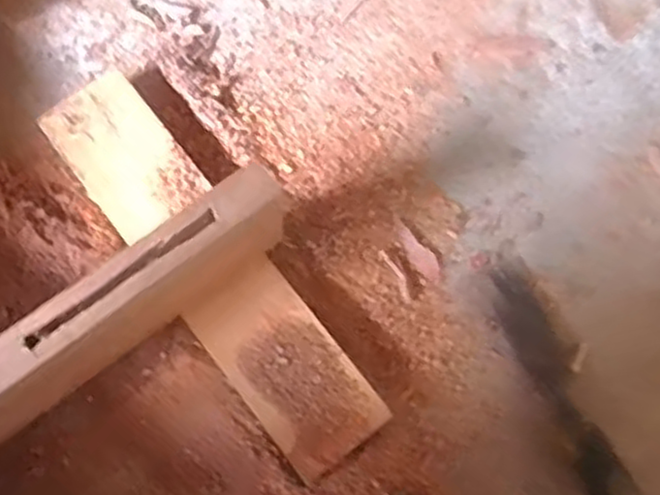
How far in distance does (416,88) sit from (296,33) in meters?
0.120

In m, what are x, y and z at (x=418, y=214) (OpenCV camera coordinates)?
(0.073, -0.027, 0.631)

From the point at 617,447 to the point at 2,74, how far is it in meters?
0.601

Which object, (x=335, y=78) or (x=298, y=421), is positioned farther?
(x=335, y=78)

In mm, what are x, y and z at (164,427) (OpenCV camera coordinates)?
(-128, 140, 575)

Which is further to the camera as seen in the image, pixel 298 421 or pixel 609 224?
pixel 609 224

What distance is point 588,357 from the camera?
60.7cm

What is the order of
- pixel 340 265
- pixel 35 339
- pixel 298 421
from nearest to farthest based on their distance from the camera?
1. pixel 35 339
2. pixel 298 421
3. pixel 340 265

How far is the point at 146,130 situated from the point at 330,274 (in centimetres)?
19.3

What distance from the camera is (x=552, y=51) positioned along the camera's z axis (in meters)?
0.676

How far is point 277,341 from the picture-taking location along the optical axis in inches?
22.34

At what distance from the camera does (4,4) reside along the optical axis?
673 millimetres

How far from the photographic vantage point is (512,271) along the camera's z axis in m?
0.623

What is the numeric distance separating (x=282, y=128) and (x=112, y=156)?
14.6 cm

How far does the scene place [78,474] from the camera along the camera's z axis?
558 millimetres

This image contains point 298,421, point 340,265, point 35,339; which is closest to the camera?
point 35,339

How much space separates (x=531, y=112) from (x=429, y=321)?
0.207 m

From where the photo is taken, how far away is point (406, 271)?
0.613 m

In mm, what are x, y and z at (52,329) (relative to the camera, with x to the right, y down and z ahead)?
(-174, 52, 462)

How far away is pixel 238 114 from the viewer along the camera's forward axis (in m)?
0.649

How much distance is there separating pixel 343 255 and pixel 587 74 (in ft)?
0.894

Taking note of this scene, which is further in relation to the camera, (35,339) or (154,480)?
(154,480)

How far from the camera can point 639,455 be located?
0.591 meters
